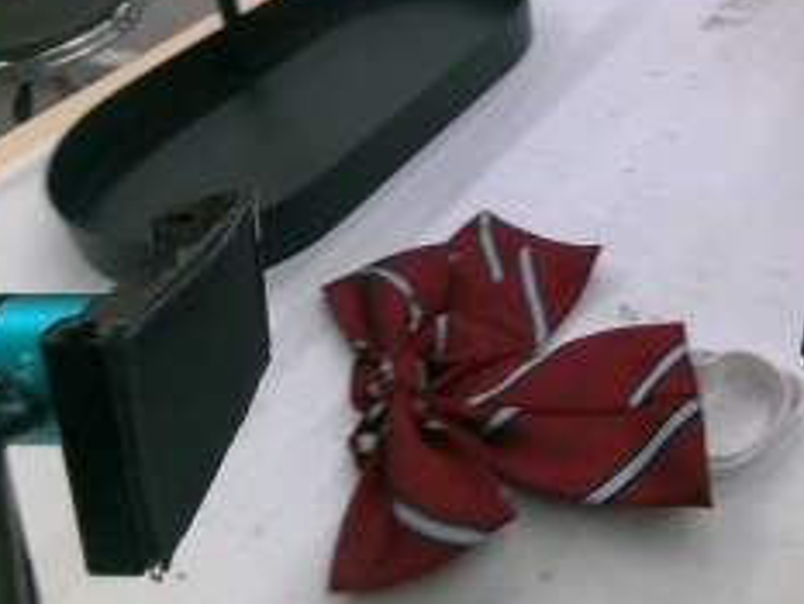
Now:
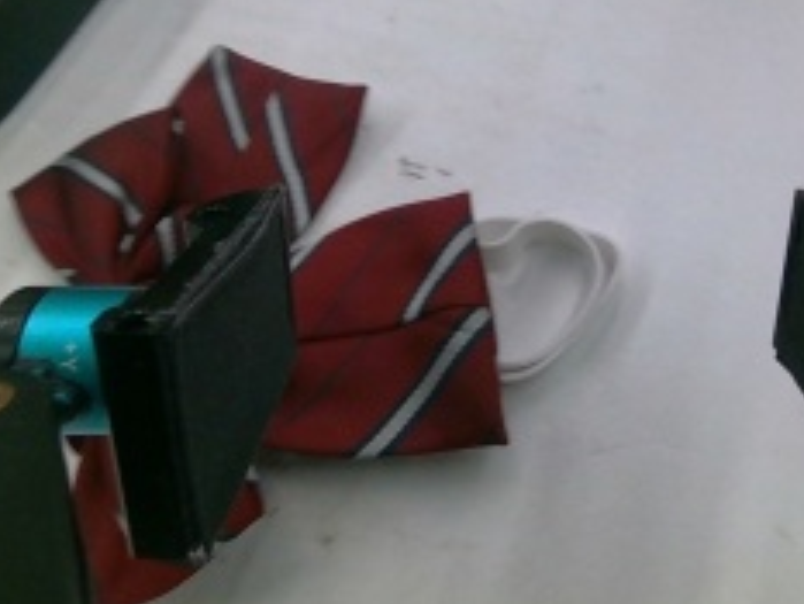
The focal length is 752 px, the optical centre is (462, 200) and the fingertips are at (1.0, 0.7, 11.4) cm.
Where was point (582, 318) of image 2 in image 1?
[772, 433]
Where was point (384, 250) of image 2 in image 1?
[612, 356]
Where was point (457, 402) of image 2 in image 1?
[671, 468]
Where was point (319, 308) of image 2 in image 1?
[557, 393]
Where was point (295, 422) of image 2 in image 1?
[532, 468]
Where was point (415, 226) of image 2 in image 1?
[639, 341]
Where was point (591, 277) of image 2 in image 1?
[779, 406]
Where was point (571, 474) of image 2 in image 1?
[762, 559]
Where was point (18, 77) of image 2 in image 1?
[328, 218]
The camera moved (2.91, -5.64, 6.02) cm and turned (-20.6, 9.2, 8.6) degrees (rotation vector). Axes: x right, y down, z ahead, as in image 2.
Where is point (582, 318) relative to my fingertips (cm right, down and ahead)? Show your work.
In image 1: (772, 433)
Lens distortion: small
Corrected for the turn = (772, 433) rotated by (20.6, -9.2, -8.6) degrees = (639, 116)
Disparity in y = 116 − 318 = -202 px
Pixels from centre = 116 − 200 = -84 px
Depth = (focal length × move down − pixels from centre × move ahead) ÷ disparity = (752 × (-5.64) − (-84) × 6.02) ÷ (-202) = (-4241.28 − (-505.68)) ÷ (-202) = -3735.6 ÷ (-202) = 18.5 cm
Right of the camera = (x − centre x) × depth ÷ focal length = (582 − 462) × 18.5 ÷ 752 = 3.0 cm
Down from the camera = (y − centre y) × depth ÷ focal length = (318 − 200) × 18.5 ÷ 752 = 2.9 cm
Offset = (right, down, depth) − fingertips = (3.0, 2.9, 18.5) − (1.0, 0.7, 11.4) = (2.0, 2.2, 7.1) cm
Between the fingers? no
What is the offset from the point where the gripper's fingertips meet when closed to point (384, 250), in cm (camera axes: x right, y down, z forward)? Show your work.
In image 1: (612, 356)
Lens distortion: small
Corrected for the turn = (612, 356) rotated by (20.6, -9.2, -8.6) degrees = (489, 68)
Disparity in y = 68 − 250 = -182 px
Pixels from centre = 68 − 200 = -132 px
Depth = (focal length × move down − pixels from centre × move ahead) ÷ disparity = (752 × (-5.64) − (-132) × 6.02) ÷ (-182) = (-4241.28 − (-794.64)) ÷ (-182) = -3446.64 ÷ (-182) = 18.9 cm
Right of the camera = (x − centre x) × depth ÷ focal length = (384 − 462) × 18.9 ÷ 752 = -2.0 cm
Down from the camera = (y − centre y) × depth ÷ focal length = (250 − 200) × 18.9 ÷ 752 = 1.3 cm
Offset = (right, down, depth) − fingertips = (-2.0, 1.3, 18.9) − (1.0, 0.7, 11.4) = (-3.0, 0.6, 7.5) cm
Between the fingers? no
